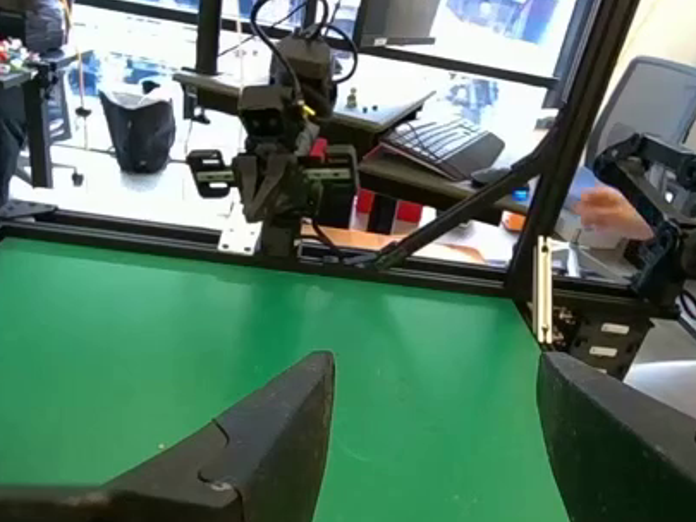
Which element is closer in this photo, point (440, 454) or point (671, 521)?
point (671, 521)

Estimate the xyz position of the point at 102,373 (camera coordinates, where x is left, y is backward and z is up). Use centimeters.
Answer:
(24.3, -55.3, -11.2)

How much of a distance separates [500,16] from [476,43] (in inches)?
7.25

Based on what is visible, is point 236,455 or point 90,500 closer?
point 90,500

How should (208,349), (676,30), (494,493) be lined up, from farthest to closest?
(676,30) → (208,349) → (494,493)

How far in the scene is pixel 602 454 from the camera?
0.08 m

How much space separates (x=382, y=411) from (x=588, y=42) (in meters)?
0.48

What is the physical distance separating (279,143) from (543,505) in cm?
45.1

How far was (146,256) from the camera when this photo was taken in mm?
777

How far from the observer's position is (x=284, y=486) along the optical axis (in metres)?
0.07

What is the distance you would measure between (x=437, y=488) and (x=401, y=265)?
1.307ft

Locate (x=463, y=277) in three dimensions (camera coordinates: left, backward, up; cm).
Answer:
(-17.4, -83.4, -2.5)

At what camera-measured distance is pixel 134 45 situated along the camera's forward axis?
304.2 centimetres

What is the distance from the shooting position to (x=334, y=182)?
2.254 ft

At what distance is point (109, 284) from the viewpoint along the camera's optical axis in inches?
27.43

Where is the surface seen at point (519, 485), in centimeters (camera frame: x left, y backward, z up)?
(-16.2, -50.9, -21.1)

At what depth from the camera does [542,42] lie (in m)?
3.09

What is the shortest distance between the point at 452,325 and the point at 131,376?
1.354 ft

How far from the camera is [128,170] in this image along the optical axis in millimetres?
3138

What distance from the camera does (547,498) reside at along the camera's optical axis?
0.50 metres

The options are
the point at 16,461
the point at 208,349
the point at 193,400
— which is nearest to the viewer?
the point at 16,461

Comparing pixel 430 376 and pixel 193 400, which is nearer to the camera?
pixel 193 400

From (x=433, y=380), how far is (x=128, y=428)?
0.33 metres
